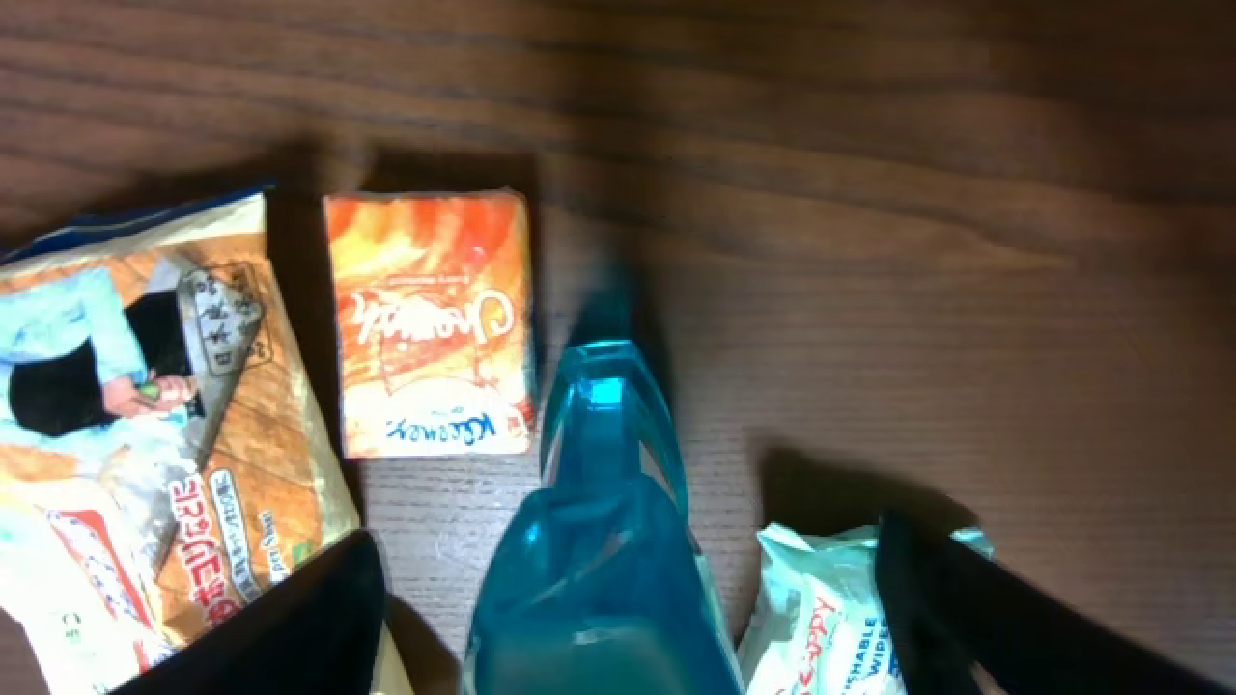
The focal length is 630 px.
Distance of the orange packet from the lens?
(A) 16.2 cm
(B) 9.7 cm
(A) 16.2 cm
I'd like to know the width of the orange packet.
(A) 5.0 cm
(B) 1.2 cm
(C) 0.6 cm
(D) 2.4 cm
(A) 5.0 cm
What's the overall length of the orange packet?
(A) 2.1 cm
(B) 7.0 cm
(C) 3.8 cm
(B) 7.0 cm
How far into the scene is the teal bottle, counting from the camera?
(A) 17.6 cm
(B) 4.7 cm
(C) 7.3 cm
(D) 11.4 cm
(C) 7.3 cm
